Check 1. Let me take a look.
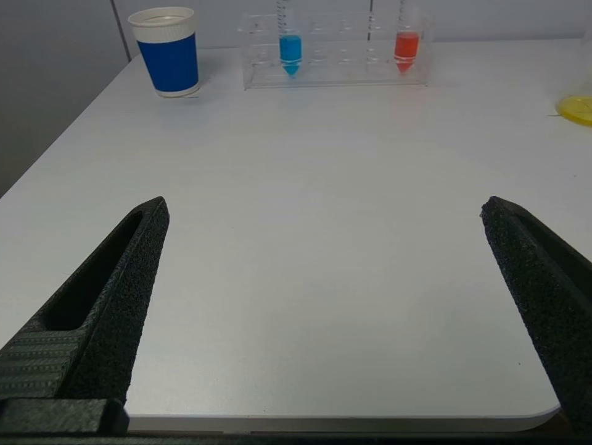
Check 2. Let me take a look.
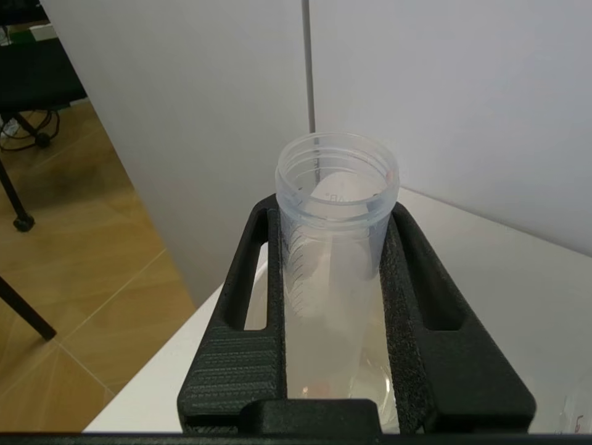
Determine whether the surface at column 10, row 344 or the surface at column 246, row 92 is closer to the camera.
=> surface at column 246, row 92
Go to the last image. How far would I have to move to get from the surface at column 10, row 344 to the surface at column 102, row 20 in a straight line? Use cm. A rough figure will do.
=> 107
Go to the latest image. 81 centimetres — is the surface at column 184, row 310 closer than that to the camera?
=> No
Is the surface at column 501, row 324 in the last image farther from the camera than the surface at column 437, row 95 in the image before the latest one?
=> No
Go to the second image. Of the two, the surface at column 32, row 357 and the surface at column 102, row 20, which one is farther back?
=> surface at column 32, row 357
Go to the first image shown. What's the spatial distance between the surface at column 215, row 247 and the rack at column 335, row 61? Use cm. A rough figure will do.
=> 36
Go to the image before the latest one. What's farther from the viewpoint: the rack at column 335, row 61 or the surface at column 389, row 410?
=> rack at column 335, row 61
